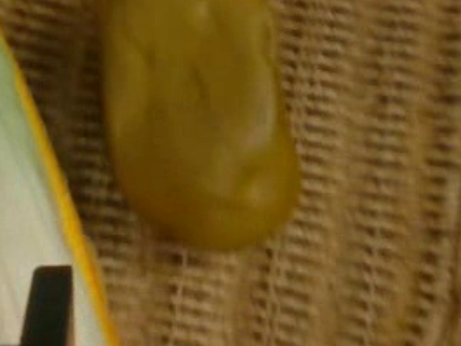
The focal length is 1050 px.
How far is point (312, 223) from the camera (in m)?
0.330
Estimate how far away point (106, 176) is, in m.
0.333
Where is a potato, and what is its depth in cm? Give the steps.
Location: (193, 105)
Opposite edges: (104, 112), (279, 82)
Apparent size = √((279 − 104)² + (112 − 82)²) = 178 px
Physical size ≈ 5.0 cm
Depth = focal length × physical size ÷ apparent size = 1050 × 5.0 ÷ 178 = 29.5 cm
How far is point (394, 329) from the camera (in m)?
0.323
